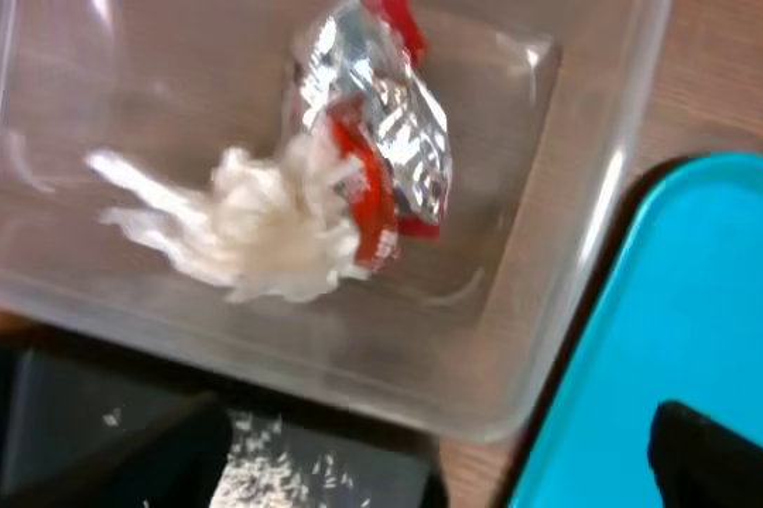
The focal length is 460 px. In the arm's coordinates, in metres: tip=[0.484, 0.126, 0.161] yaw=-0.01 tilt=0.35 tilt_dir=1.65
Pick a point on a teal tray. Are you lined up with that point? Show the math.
Teal tray: at (739, 326)
Where the gripper would land: (448, 285)
Error right in the picture ≈ 0.160 m
Error up in the picture ≈ -0.020 m
Picture right, in the arm's axes = (cos(yaw), sin(yaw)) = (cos(-0.01), sin(-0.01)) = (1.000, -0.010)
Picture up, in the arm's axes = (-sin(yaw), cos(yaw)) = (0.010, 1.000)
Move = error right · picture right + error up · picture up = 0.160 · (1.000, -0.010) + (-0.020) · (0.010, 1.000) = (0.160, -0.022) m
Target = tip + move = (0.484, 0.126) + (0.160, -0.022) = (0.644, 0.104) m
Length of the move = √(0.160² + (-0.022)²) = 0.162 m
Lined up (within 0.02 m)? 0.162 ≥ 0.02, so no
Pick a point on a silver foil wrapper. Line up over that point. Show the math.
Silver foil wrapper: at (352, 69)
Where the gripper would land: (448, 285)
Error right in the picture ≈ -0.043 m
Error up in the picture ≈ 0.104 m
Picture right, in the arm's axes = (cos(yaw), sin(yaw)) = (cos(-0.01), sin(-0.01)) = (1.000, -0.010)
Picture up, in the arm's axes = (-sin(yaw), cos(yaw)) = (0.010, 1.000)
Move = error right · picture right + error up · picture up = -0.043 · (1.000, -0.010) + 0.104 · (0.010, 1.000) = (-0.042, 0.104) m
Target = tip + move = (0.484, 0.126) + (-0.042, 0.104) = (0.442, 0.230) m
Length of the move = √((-0.042)² + 0.104²) = 0.112 m
Lined up before the move (within 0.02 m)? 0.112 ≥ 0.02, so no
